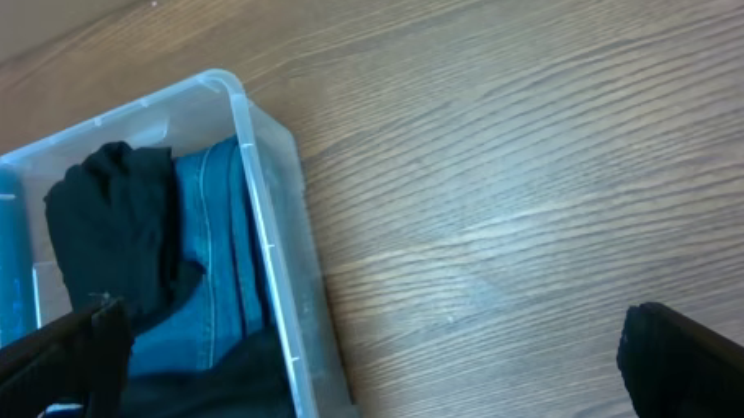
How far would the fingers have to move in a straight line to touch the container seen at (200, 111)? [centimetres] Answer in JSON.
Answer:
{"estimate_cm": 40.8}
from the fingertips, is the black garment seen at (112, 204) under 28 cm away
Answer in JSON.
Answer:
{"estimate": false}
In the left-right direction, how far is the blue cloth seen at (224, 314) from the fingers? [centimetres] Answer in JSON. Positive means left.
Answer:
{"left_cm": 13.2}
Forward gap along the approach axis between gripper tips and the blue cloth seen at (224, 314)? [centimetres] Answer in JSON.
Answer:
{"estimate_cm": 28.1}
